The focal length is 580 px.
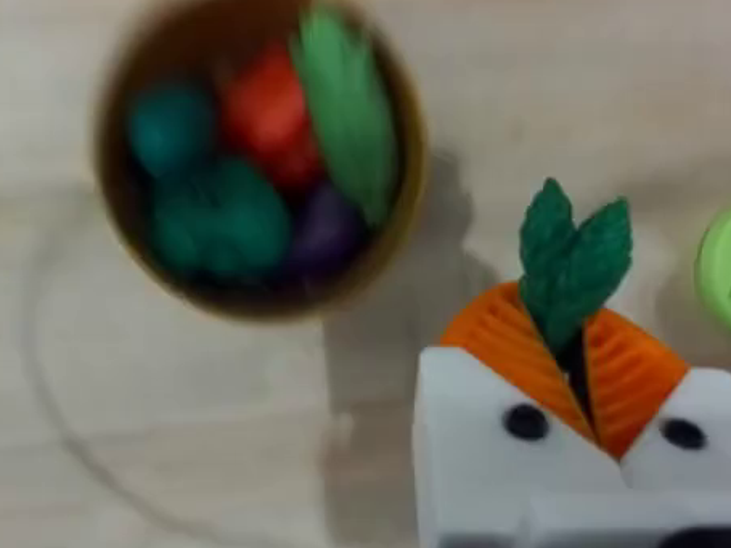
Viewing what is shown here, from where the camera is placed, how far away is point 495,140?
1.184ft

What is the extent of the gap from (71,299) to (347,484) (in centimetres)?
19.6

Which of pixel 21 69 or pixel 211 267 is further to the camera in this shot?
pixel 21 69

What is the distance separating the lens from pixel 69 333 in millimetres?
345

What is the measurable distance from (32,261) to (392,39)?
24.3 cm

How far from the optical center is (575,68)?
362 mm

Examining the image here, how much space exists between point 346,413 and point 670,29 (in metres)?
0.32

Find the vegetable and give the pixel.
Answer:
(575, 251)

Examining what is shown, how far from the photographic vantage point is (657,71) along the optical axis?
1.203 feet

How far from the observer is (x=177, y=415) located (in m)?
0.35

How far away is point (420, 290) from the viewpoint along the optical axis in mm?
363

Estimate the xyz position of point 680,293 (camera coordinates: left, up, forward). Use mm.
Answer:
(-209, -13, 378)

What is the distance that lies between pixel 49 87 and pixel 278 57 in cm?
13.8

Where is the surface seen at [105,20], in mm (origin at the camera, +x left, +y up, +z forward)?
(144, 141, 335)

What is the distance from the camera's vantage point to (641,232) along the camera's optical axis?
373 mm

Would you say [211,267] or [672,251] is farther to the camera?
[672,251]

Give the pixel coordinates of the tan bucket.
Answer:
(126, 206)

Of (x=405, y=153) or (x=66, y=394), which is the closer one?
(x=405, y=153)

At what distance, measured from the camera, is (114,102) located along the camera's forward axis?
249mm
